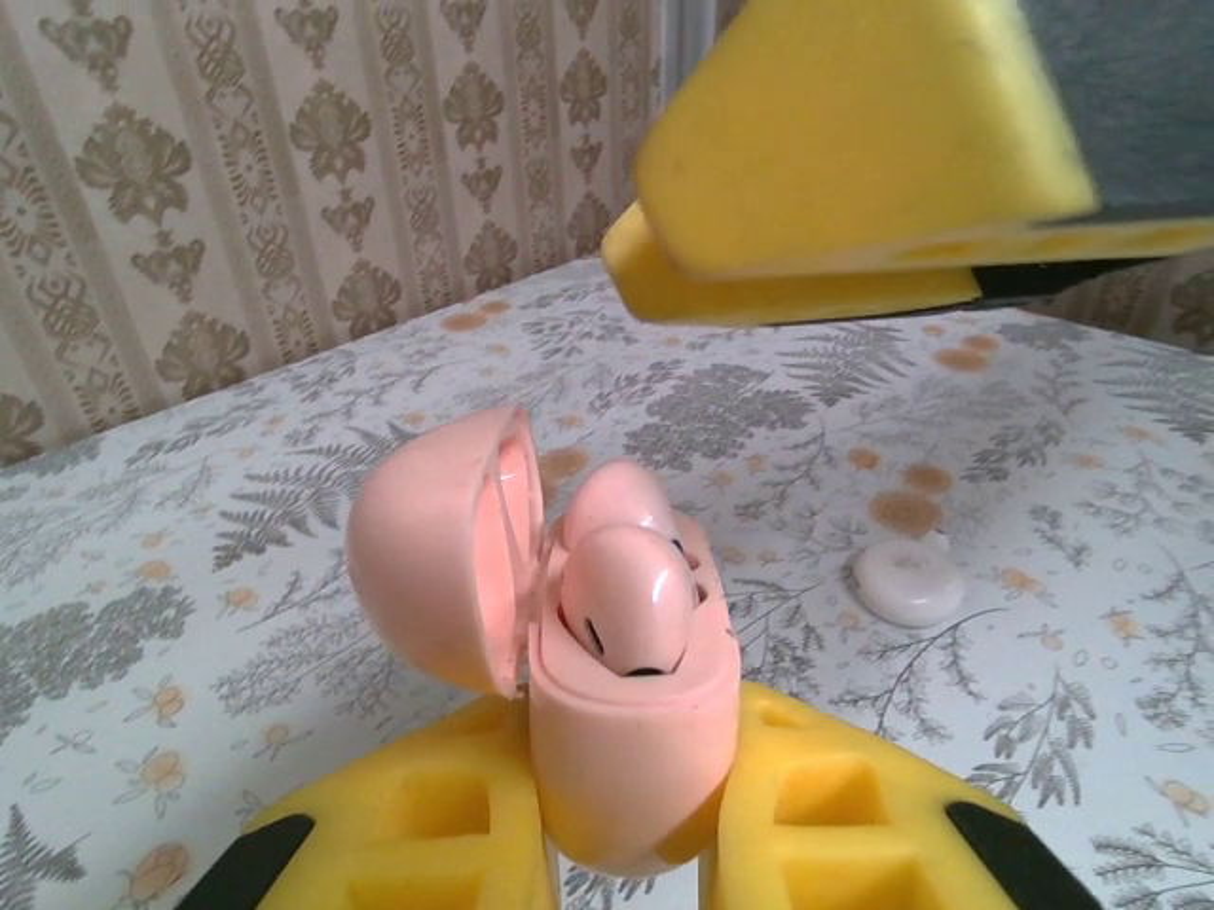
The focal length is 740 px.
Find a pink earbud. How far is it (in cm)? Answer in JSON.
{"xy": [626, 582], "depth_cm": 6.7}
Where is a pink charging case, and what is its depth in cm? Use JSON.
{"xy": [452, 554], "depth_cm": 6.0}
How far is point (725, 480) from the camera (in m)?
0.441
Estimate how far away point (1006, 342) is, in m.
0.594
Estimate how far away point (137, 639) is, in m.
0.343
